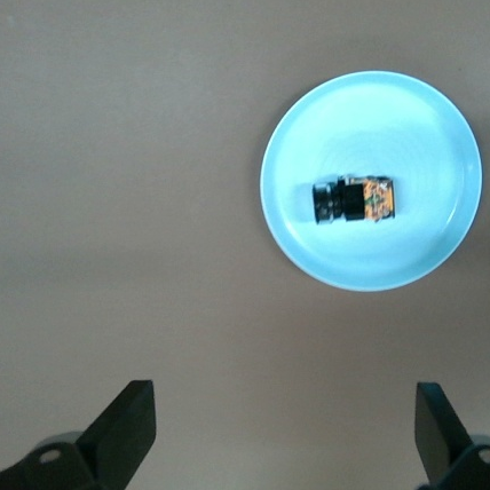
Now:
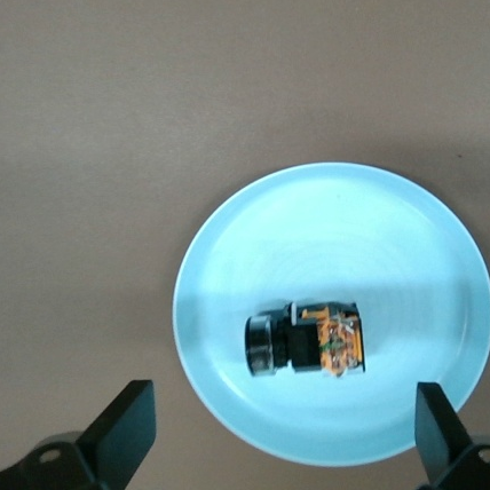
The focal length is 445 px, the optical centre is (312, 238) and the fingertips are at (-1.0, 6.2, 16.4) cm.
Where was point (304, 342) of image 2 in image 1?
[354, 196]
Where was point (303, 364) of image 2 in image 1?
[353, 214]
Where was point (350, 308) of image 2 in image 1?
[383, 177]
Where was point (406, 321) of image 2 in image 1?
[421, 185]
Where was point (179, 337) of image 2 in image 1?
[265, 203]
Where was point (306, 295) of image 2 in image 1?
[351, 171]
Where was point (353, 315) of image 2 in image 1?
[386, 179]
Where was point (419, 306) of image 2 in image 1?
[430, 175]
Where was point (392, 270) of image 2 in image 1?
[411, 151]
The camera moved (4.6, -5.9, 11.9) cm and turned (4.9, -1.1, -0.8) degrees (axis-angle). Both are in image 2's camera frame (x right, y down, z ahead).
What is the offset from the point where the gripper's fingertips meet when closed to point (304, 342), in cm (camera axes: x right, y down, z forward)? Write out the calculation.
Same point in image 1: (354, 196)
Lens distortion: small
Corrected for the turn = (354, 196) rotated by (-4.9, 1.1, 0.8) degrees = (363, 235)
Disparity in y = 235 − 342 = -107 px
Pixels from centre = 235 − 238 = -3 px
Depth = (focal length × move down − pixels from centre × move ahead) ÷ disparity = (445 × (-5.9) − (-3) × 11.9) ÷ (-107) = (-2625.5 − (-35.7)) ÷ (-107) = -2589.8 ÷ (-107) = 24.2 cm
Right of the camera = (x − centre x) × depth ÷ focal length = (304 − 312) × 24.2 ÷ 445 = -0.4 cm
Down from the camera = (y − centre y) × depth ÷ focal length = (342 − 238) × 24.2 ÷ 445 = 5.7 cm
Offset = (right, down, depth) − fingertips = (-0.4, 5.7, 24.2) − (-1.0, 6.2, 16.4) = (0.6, -0.5, 7.8) cm
If I closed now, would that point be between the fingertips? no
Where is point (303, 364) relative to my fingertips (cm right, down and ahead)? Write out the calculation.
Same point in image 1: (353, 214)
Lens distortion: small
Corrected for the turn = (353, 214) rotated by (-4.9, 1.1, 0.8) degrees = (362, 253)
Disparity in y = 253 − 364 = -111 px
Pixels from centre = 253 − 238 = 15 px
Depth = (focal length × move down − pixels from centre × move ahead) ÷ disparity = (445 × (-5.9) − 15 × 11.9) ÷ (-111) = (-2625.5 − 178.5) ÷ (-111) = -2804 ÷ (-111) = 25.3 cm
Right of the camera = (x − centre x) × depth ÷ focal length = (303 − 312) × 25.3 ÷ 445 = -0.5 cm
Down from the camera = (y − centre y) × depth ÷ focal length = (364 − 238) × 25.3 ÷ 445 = 7.2 cm
Offset = (right, down, depth) − fingertips = (-0.5, 7.2, 25.3) − (-1.0, 6.2, 16.4) = (0.5, 1.0, 8.9) cm
If I closed now, would that point be between the fingertips? no
